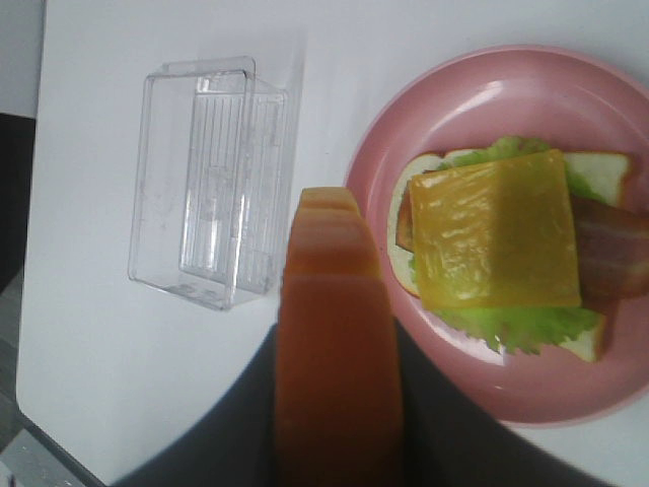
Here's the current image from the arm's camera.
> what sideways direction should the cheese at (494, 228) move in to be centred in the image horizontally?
left
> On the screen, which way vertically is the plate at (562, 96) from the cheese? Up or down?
up
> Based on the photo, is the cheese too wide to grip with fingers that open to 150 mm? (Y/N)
N
